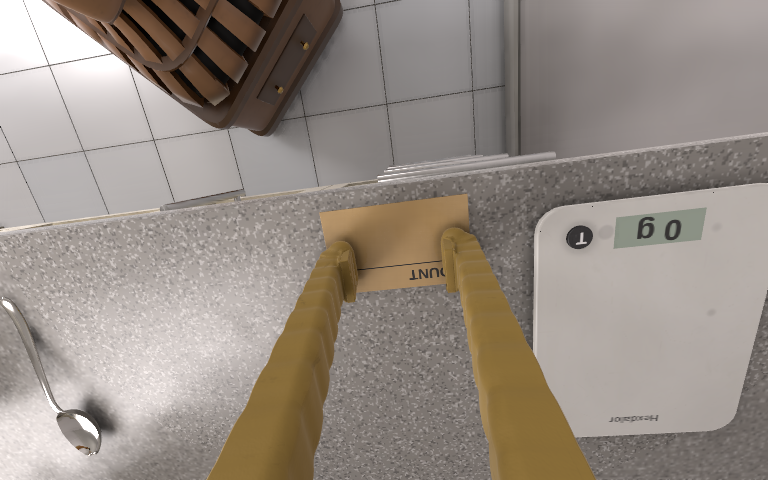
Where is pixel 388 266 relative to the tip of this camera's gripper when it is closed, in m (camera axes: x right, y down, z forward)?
(-0.008, 0.006, 0.010)

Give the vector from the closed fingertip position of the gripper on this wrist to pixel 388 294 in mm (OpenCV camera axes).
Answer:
(-8, 32, 20)

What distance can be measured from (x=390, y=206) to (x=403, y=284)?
0.07 meters

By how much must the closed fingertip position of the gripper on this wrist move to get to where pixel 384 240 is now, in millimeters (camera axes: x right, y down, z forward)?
(-11, -16, 4)

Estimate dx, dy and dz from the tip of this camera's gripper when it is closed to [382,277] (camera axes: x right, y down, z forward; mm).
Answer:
(-13, 16, 13)

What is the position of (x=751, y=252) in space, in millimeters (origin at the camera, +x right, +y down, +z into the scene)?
(268, 9, 207)

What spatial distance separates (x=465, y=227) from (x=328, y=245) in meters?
0.11

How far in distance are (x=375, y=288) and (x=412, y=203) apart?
81 millimetres

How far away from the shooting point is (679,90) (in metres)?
0.41

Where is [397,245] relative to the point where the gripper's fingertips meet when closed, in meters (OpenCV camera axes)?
(-0.001, -0.012, 0.005)

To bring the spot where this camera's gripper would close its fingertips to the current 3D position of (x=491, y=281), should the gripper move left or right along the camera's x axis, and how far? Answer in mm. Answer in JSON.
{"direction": "right", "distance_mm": 42}

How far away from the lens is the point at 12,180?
3.946ft

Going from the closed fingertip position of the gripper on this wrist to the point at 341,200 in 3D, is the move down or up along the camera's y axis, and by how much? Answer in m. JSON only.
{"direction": "up", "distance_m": 0.049}

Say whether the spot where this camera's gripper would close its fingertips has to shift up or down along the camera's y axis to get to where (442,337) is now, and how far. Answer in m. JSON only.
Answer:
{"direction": "down", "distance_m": 0.073}

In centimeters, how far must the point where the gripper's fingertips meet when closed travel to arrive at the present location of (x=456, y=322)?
8.3

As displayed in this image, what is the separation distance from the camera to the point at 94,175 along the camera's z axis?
1.18 meters

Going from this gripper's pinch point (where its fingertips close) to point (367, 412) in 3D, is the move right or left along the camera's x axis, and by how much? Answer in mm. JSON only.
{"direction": "left", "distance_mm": 29}

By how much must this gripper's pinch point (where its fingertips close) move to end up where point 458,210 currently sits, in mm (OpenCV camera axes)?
(48, -40, -6)

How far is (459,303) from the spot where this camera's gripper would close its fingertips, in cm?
7.0

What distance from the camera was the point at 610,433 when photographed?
260mm
